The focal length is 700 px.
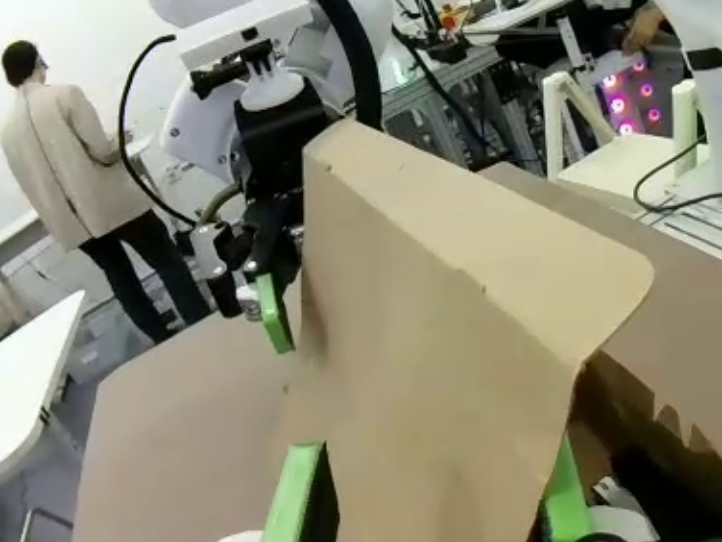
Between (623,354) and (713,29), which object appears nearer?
(623,354)

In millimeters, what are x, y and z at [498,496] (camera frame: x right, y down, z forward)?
(28, 47, 137)

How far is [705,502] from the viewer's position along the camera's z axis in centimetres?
29.5

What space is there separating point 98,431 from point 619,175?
919 mm

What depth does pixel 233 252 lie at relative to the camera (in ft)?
1.246

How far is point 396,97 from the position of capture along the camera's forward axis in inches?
88.89

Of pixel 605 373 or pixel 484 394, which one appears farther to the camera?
pixel 605 373

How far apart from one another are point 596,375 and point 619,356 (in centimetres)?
10.6

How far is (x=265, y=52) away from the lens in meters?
0.386

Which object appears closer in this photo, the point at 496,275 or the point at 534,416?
the point at 534,416

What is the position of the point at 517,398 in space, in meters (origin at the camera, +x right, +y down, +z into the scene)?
(0.031, 0.025, 0.133)

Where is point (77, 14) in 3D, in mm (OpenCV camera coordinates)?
(-1602, -1421, 3510)

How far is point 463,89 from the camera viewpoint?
2346mm

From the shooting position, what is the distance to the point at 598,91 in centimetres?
254.6

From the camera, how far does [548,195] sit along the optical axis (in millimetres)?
729

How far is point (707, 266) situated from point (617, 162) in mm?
755

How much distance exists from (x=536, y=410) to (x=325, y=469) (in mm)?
48

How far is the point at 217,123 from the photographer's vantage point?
0.424 meters

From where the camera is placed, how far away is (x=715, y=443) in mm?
358

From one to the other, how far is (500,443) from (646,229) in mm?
513

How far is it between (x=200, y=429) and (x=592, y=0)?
2.559 meters

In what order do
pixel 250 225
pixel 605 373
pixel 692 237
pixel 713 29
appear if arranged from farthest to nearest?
pixel 692 237
pixel 713 29
pixel 250 225
pixel 605 373

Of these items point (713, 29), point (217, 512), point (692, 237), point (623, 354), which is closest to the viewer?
point (623, 354)
